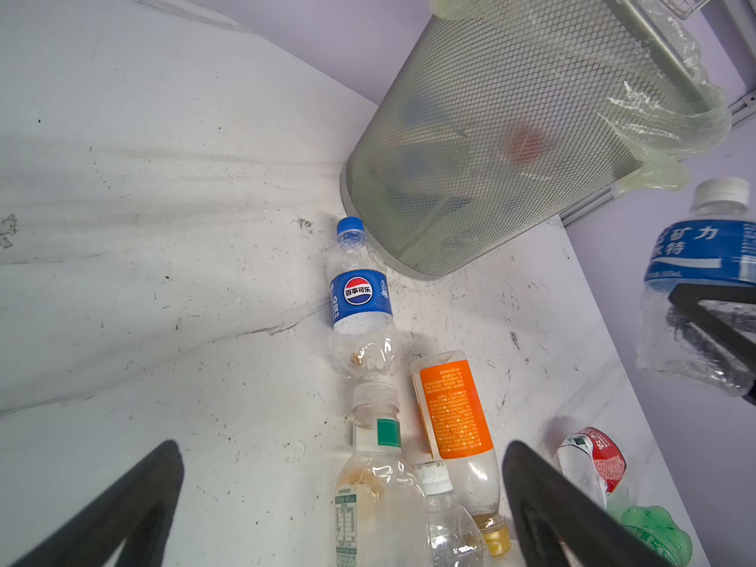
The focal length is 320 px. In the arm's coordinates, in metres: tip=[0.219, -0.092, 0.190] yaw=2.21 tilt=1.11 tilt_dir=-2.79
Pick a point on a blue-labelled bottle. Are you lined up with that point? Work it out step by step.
Blue-labelled bottle: at (365, 333)
Spot straight below the gripper: (216, 486)
Offset right in the picture ≈ 0.092 m
Offset up in the picture ≈ 0.106 m
Picture right, in the arm's axes = (cos(yaw), sin(yaw)) = (cos(2.21), sin(2.21)) = (-0.597, 0.803)
Picture up, in the arm's axes = (-sin(yaw), cos(yaw)) = (-0.803, -0.597)
Move = offset right × picture right + offset up × picture up = 0.092 × (-0.597, 0.803) + 0.106 × (-0.803, -0.597) = (-0.140, 0.011) m
Target = tip + move = (0.219, -0.092) + (-0.140, 0.011) = (0.079, -0.081) m
Length of the move = √((-0.140)² + 0.011²) = 0.140 m
Lined up (within 0.02 m)? 0.140 ≥ 0.02, so no
